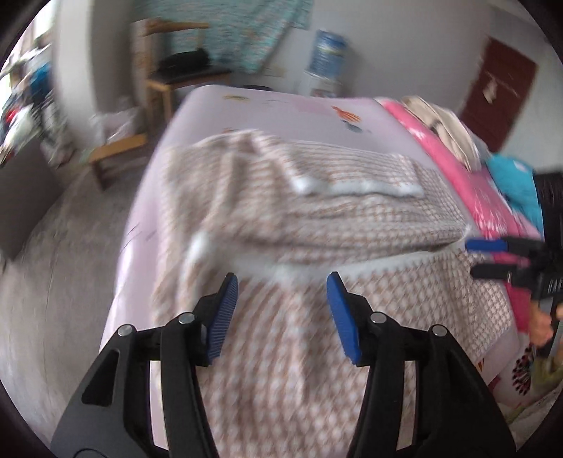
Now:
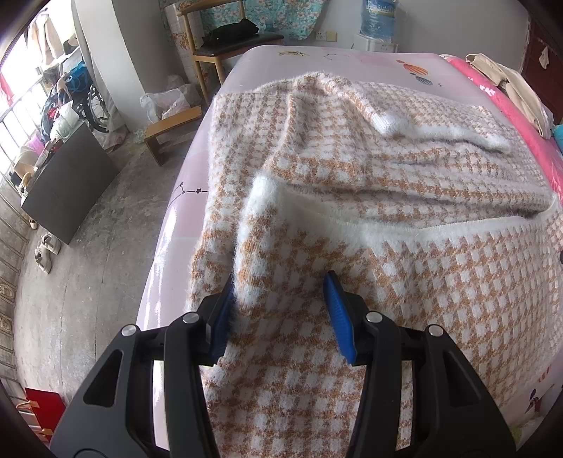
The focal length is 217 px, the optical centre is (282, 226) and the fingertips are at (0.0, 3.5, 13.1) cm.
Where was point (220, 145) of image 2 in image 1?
[169, 198]
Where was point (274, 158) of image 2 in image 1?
[211, 217]
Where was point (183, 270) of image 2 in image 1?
[144, 302]
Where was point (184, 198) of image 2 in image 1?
[139, 240]
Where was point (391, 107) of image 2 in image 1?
[311, 167]
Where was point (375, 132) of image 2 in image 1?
[294, 191]
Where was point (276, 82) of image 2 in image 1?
[217, 136]
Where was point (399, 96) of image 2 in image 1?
[321, 154]
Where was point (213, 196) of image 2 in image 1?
[166, 243]
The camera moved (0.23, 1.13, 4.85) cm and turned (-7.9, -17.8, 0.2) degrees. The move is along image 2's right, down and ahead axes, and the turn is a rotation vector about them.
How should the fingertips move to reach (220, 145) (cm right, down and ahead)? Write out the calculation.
Match in image 1: (169, 198)
Lens distortion: too large to triangulate
Depth by eye ≈ 16.3 cm
Right of the camera ≈ -5.0 cm
Down from the camera ≈ -6.6 cm
From the fingertips = (right, down, depth) − fingertips = (-5.0, -6.6, 16.3) − (0.0, 3.5, 13.1) = (-5.0, -10.1, 3.2) cm
Would the fingertips close on that exact spot? no
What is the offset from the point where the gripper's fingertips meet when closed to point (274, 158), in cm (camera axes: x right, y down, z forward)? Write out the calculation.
Match in image 1: (211, 217)
Lens distortion: too large to triangulate
Depth by eye ≈ 13.7 cm
Right of the camera ≈ -0.5 cm
Down from the camera ≈ -4.5 cm
From the fingertips = (right, down, depth) − fingertips = (-0.5, -4.5, 13.7) − (0.0, 3.5, 13.1) = (-0.5, -8.0, 0.6) cm
Would the fingertips close on that exact spot? no
